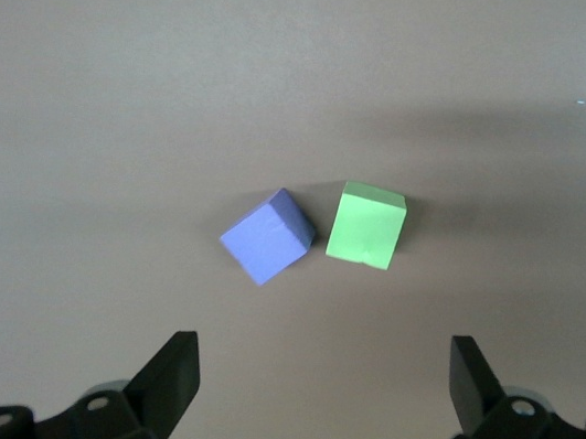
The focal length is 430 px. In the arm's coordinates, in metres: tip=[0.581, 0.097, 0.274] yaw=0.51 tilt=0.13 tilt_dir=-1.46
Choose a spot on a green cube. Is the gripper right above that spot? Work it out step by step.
Green cube: at (372, 213)
Going straight down, the gripper lands at: (352, 214)
Error right in the image ≈ 0.017 m
Error up in the image ≈ 0.000 m
Image right, in the arm's axes = (cos(yaw), sin(yaw)) = (cos(0.51), sin(0.51)) = (0.873, 0.488)
Image up, in the arm's axes = (-sin(yaw), cos(yaw)) = (-0.488, 0.873)
Move = error right · image right + error up · image up = 0.017 · (0.873, 0.488) + 0.000 · (-0.488, 0.873) = (0.015, 0.008) m
Target = tip + move = (0.581, 0.097) + (0.015, 0.008) = (0.596, 0.105) m
Length of the move = √(0.015² + 0.008²) = 0.017 m
Lined up (within 0.02 m)? 0.017 < 0.02, so yes
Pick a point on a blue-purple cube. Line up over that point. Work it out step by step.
Blue-purple cube: at (274, 234)
Going straight down, the gripper lands at: (352, 214)
Error right in the image ≈ -0.073 m
Error up in the image ≈ -0.020 m
Image right, in the arm's axes = (cos(yaw), sin(yaw)) = (cos(0.51), sin(0.51)) = (0.873, 0.488)
Image up, in the arm's axes = (-sin(yaw), cos(yaw)) = (-0.488, 0.873)
Move = error right · image right + error up · image up = -0.073 · (0.873, 0.488) + (-0.020) · (-0.488, 0.873) = (-0.054, -0.053) m
Target = tip + move = (0.581, 0.097) + (-0.054, -0.053) = (0.527, 0.044) m
Length of the move = √((-0.054)² + (-0.053)²) = 0.076 m
Already lined up (within 0.02 m)? 0.076 ≥ 0.02, so no
